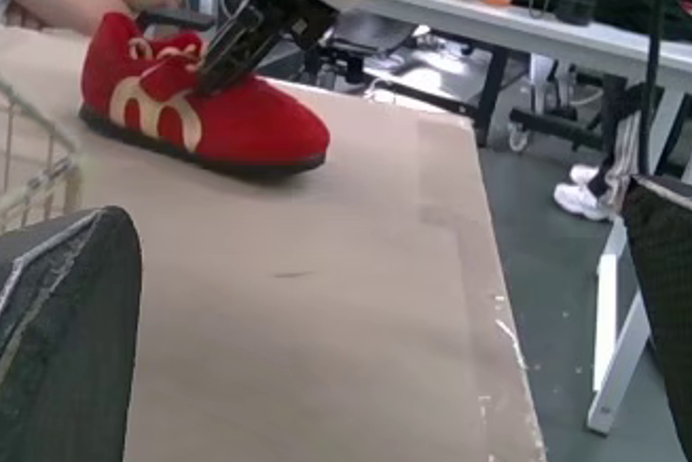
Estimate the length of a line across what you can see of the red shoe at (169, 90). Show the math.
Physical span ≈ 15.6 cm
Opposite edges: (84, 63), (328, 141)
Span in the image = sqrt((328 - 84)^2 + (141 - 63)^2) = 256 px
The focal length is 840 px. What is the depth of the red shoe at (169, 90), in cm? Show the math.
Distance from the camera = focal length * physical span / span in the image = 840 * 15.6 / 256 = 51.2 cm
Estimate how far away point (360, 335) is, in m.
0.369
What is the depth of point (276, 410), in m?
0.315
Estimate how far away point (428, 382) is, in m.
0.347
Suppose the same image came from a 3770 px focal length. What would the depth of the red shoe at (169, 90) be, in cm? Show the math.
Distance from the camera = focal length * physical span / span in the image = 3770 * 15.6 / 256 = 229.7 cm
